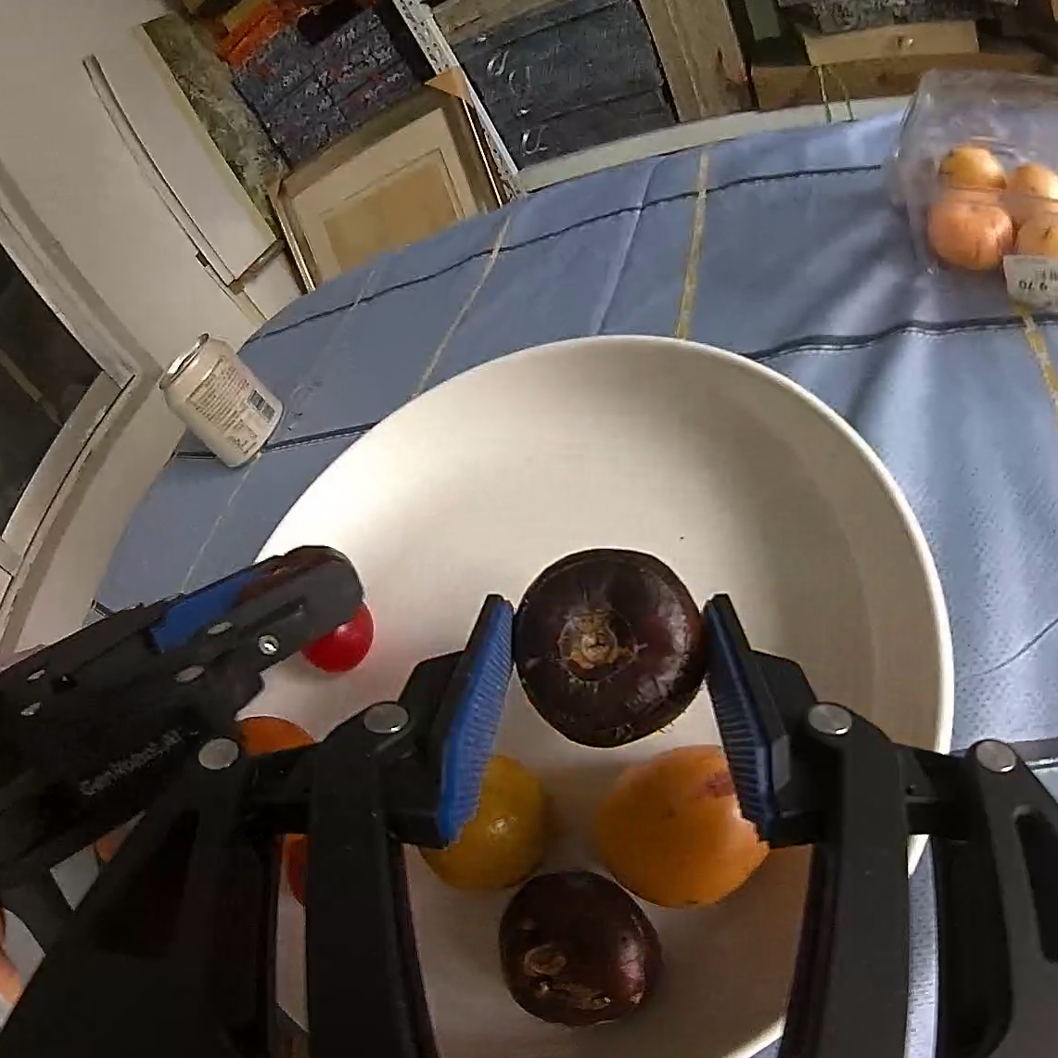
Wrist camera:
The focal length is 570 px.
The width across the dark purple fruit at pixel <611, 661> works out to 4 centimeters.
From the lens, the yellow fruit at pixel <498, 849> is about 11 centimeters away.
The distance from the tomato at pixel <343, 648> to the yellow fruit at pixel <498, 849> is 10 centimeters.
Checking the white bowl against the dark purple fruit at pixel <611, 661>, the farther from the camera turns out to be the white bowl.
